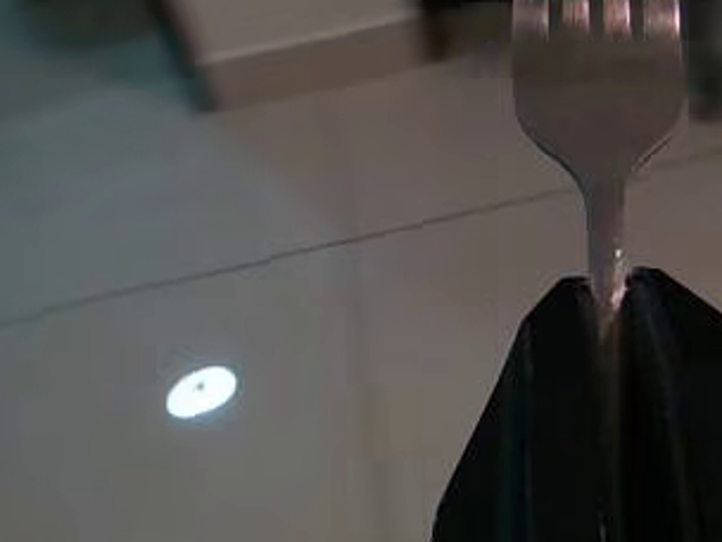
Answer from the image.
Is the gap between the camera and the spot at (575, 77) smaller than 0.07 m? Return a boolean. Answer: false
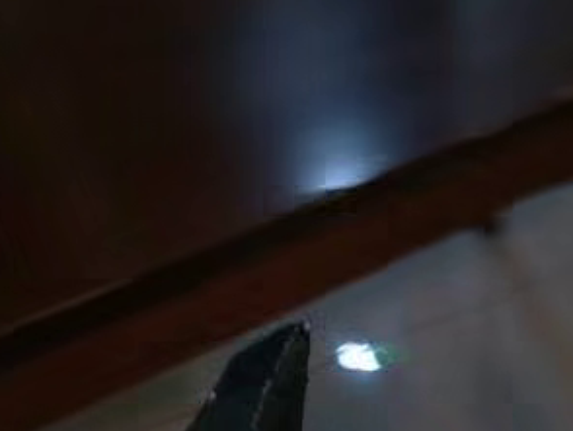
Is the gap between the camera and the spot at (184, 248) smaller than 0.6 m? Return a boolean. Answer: true
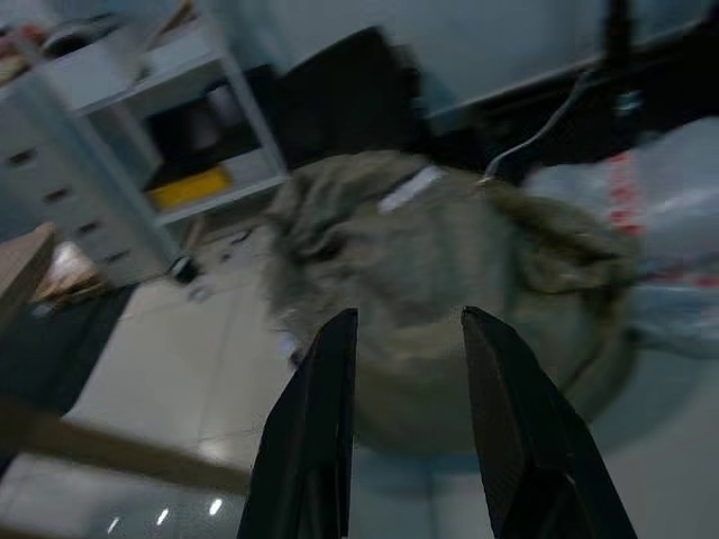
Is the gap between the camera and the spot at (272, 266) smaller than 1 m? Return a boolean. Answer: true
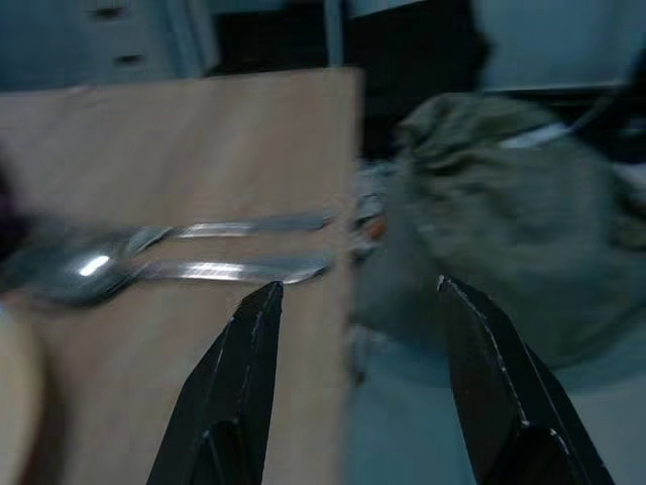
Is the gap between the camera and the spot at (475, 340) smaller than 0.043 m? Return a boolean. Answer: false
